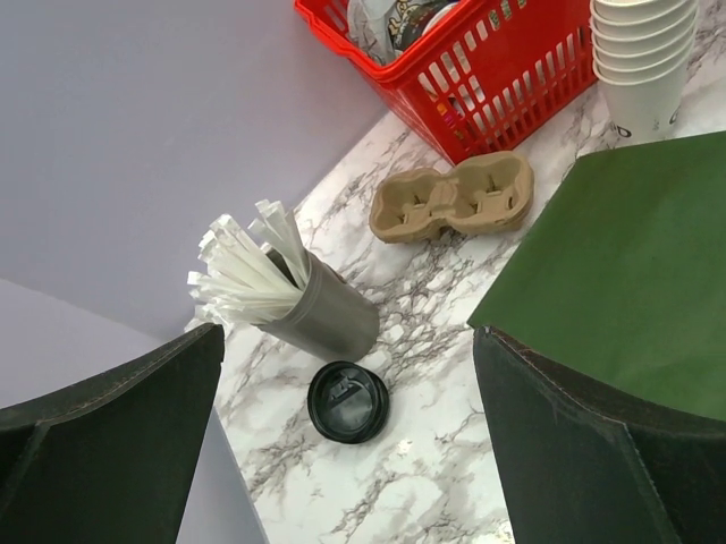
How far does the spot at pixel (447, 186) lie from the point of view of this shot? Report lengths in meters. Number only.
0.573
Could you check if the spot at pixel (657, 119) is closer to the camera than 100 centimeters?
yes
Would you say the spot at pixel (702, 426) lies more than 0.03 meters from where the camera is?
yes
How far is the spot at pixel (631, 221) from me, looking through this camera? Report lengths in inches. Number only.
13.3
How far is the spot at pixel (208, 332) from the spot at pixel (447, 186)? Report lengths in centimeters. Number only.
48.3
